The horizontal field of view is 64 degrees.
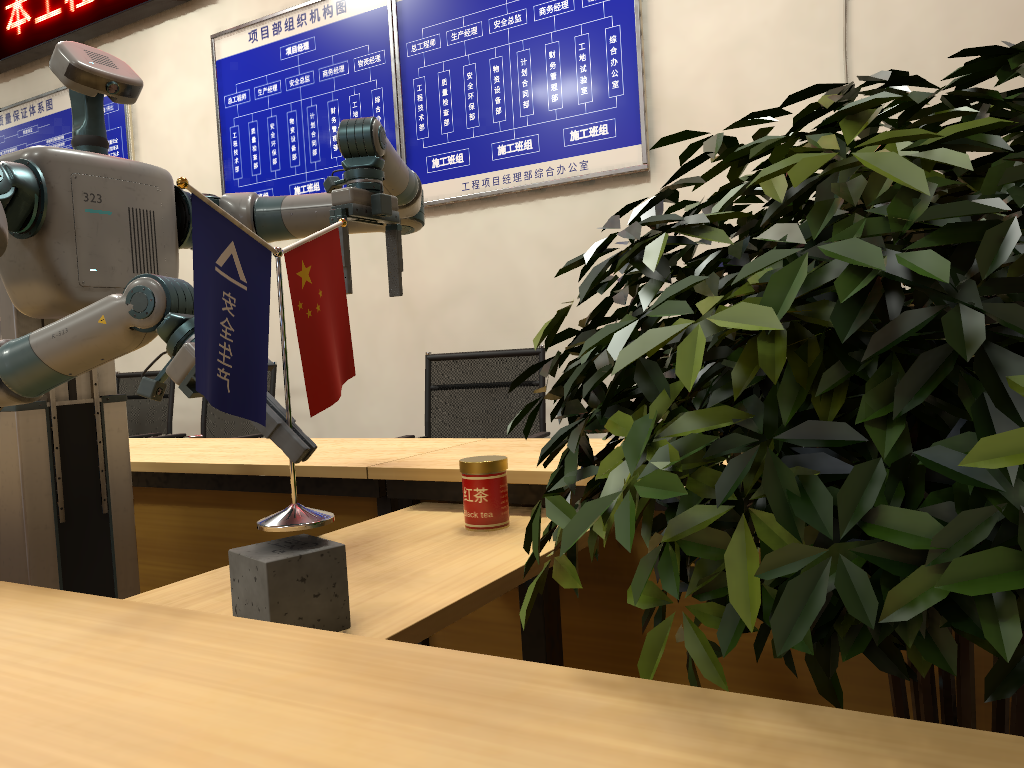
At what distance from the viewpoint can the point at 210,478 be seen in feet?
6.763

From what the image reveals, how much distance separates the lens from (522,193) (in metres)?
3.301

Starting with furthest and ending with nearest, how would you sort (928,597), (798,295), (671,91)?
(671,91), (798,295), (928,597)

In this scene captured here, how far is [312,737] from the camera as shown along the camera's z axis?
50.2cm

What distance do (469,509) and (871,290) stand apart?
1.014 metres

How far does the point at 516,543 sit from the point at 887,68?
2.166 meters

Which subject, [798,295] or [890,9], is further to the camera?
[890,9]

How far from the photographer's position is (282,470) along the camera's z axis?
1.872 metres

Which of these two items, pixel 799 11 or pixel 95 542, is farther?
pixel 799 11

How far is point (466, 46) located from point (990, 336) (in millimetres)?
3177

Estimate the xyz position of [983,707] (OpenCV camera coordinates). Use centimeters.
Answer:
(74.7, 51.3, 130.7)

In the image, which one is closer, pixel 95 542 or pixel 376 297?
pixel 95 542

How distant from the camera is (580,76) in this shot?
10.254 feet

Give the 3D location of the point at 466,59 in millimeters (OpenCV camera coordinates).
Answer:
(-186, -1325, 3365)

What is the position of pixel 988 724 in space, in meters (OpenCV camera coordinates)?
(0.754, 0.539, 1.305)

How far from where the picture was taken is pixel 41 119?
4.783m

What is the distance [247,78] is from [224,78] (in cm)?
15.9

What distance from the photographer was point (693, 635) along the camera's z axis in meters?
0.654

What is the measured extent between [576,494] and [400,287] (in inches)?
20.02

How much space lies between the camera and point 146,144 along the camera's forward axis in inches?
172.54

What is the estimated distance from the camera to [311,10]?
3746mm

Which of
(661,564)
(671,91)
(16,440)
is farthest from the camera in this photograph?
(671,91)

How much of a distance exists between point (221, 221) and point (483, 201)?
2.589 m
